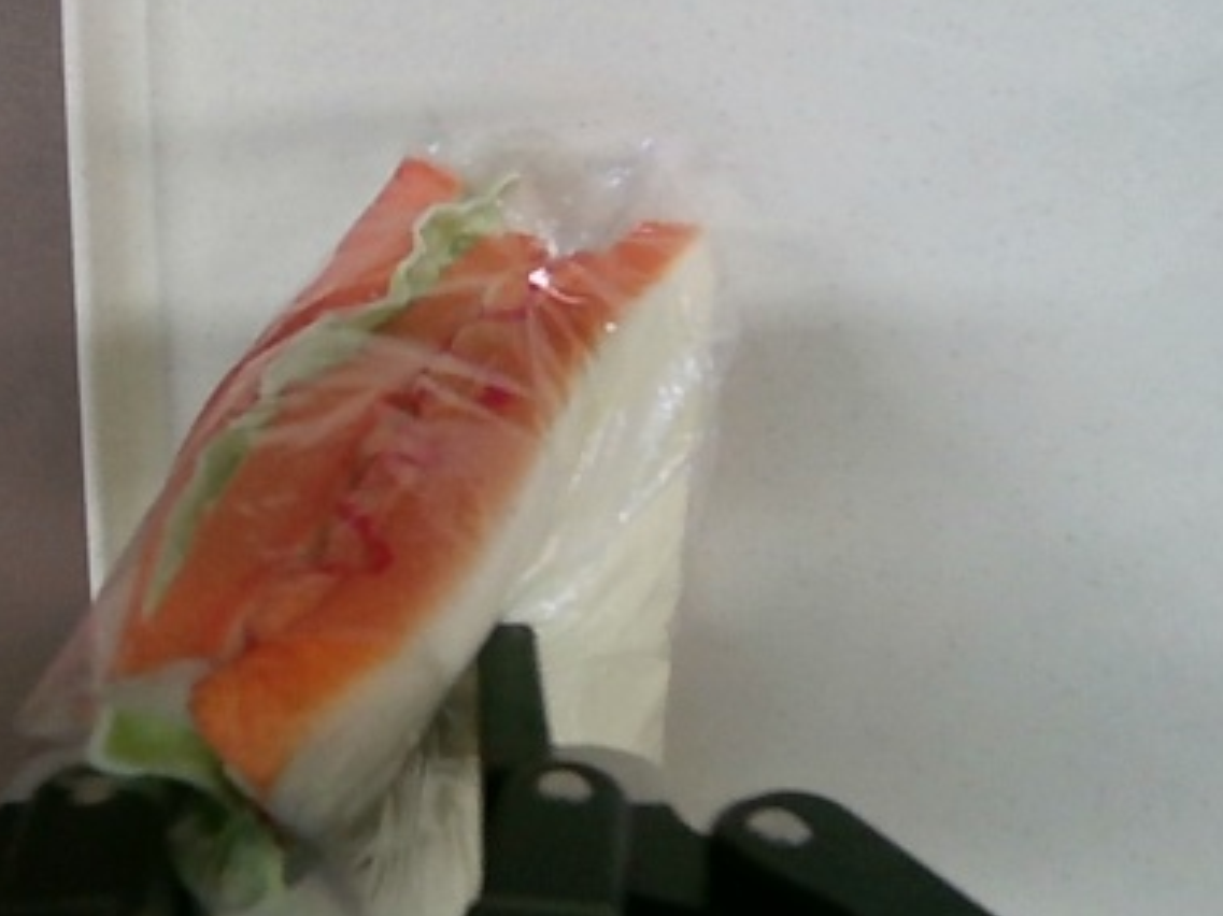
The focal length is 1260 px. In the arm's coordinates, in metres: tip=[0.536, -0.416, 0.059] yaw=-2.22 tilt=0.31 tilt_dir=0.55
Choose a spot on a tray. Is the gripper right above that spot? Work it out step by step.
Tray: at (1095, 140)
Where the gripper would land: (480, 573)
Gap right in the picture ≈ 0.095 m
Gap up in the picture ≈ 0.072 m
Picture right, in the arm's axes = (cos(yaw), sin(yaw)) = (cos(-2.22), sin(-2.22)) = (-0.605, -0.797)
Picture up, in the arm's axes = (-sin(yaw), cos(yaw)) = (0.797, -0.605)
Move = gap right × picture right + gap up × picture up = 0.095 × (-0.605, -0.797) + 0.072 × (0.797, -0.605) = (0.000, -0.119) m
New position = tip + move = (0.536, -0.416) + (0.000, -0.119) = (0.536, -0.535) m
Length of the move = √(0.000² + (-0.119)²) = 0.119 m
Lined up (within 0.02 m)? 0.119 ≥ 0.02, so no
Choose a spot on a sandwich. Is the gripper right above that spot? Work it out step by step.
Sandwich: at (385, 498)
Where the gripper would land: (480, 573)
Gap right in the picture ≈ 0.012 m, ignoring height (the point only appears left of the landing spot because of the viewpoint)
Gap up in the picture ≈ 0.032 m
Picture right, in the arm's axes = (cos(yaw), sin(yaw)) = (cos(-2.22), sin(-2.22)) = (-0.605, -0.797)
Picture up, in the arm's axes = (-sin(yaw), cos(yaw)) = (0.797, -0.605)
Move = gap right × picture right + gap up × picture up = 0.012 × (-0.605, -0.797) + 0.032 × (0.797, -0.605) = (0.018, -0.029) m
New position = tip + move = (0.536, -0.416) + (0.018, -0.029) = (0.554, -0.445) m
Length of the move = √(0.018² + (-0.029)²) = 0.034 m
Lined up (within 0.02 m)? 0.034 ≥ 0.02, so no
